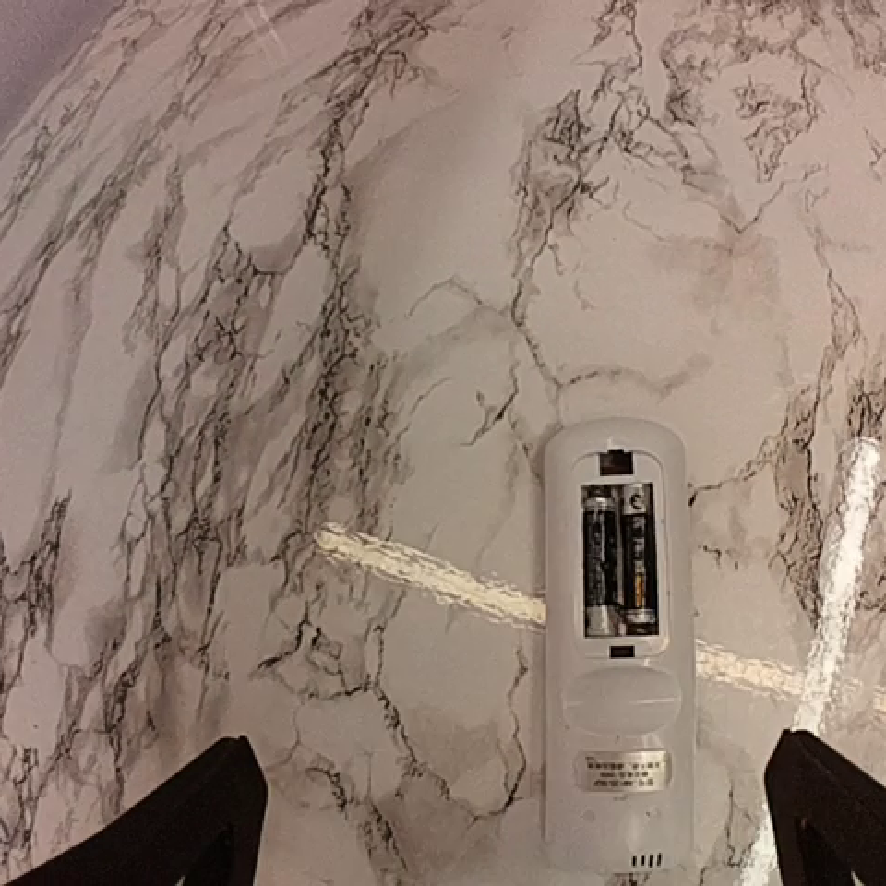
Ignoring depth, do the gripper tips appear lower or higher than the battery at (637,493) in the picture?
The gripper tips are lower in the picture.
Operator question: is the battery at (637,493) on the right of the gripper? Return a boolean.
True
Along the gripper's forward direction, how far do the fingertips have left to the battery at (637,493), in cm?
9.9cm or so.
